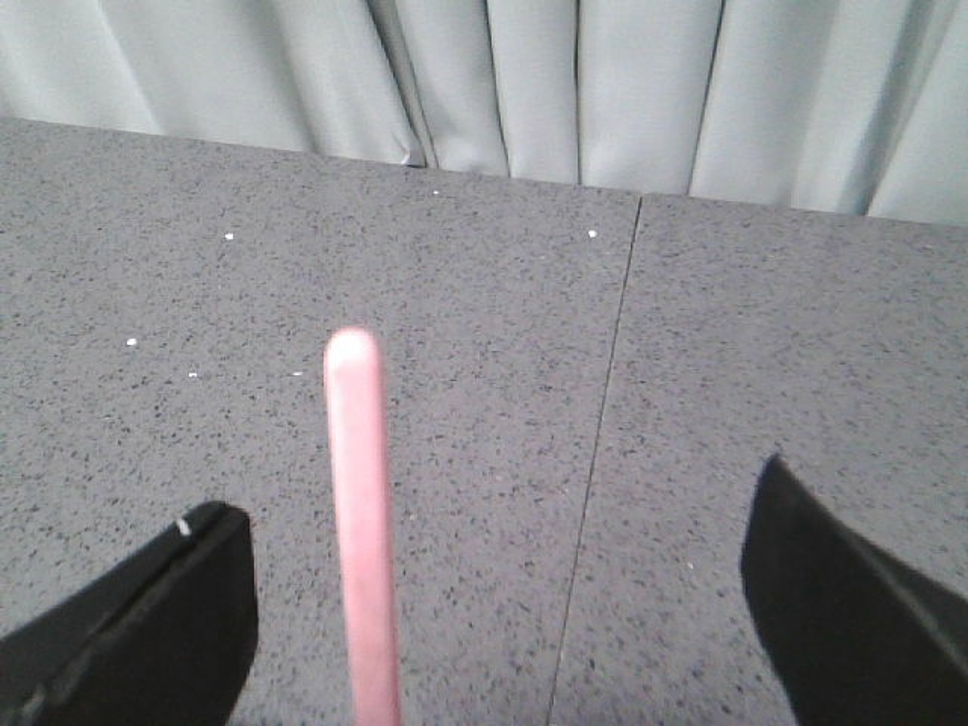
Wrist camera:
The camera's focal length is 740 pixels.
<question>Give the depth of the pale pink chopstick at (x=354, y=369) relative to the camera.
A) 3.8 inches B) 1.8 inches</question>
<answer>A)</answer>
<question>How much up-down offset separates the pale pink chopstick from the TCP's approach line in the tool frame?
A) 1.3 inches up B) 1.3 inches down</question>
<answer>A)</answer>
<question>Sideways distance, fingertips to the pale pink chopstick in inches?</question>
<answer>0.7 inches left</answer>
